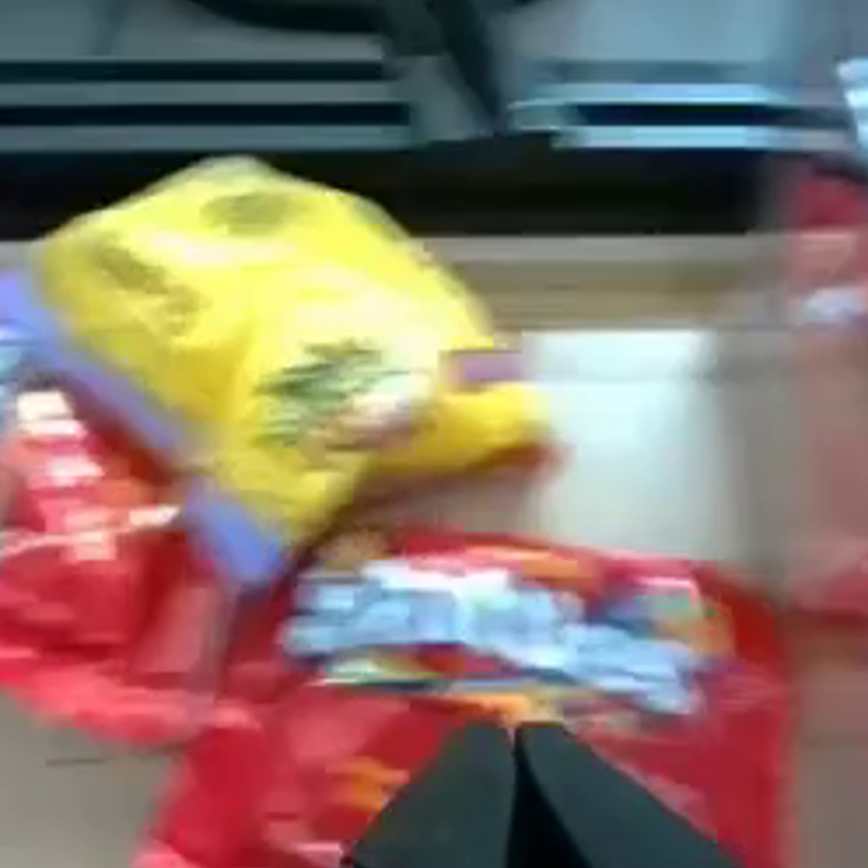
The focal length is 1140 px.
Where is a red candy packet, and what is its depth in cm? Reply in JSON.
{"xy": [435, 628], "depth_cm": 15.6}
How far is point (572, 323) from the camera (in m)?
0.20
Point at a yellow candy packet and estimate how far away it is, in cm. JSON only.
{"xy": [243, 313], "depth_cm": 16.8}
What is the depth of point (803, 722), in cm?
16.2
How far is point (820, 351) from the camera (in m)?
0.20
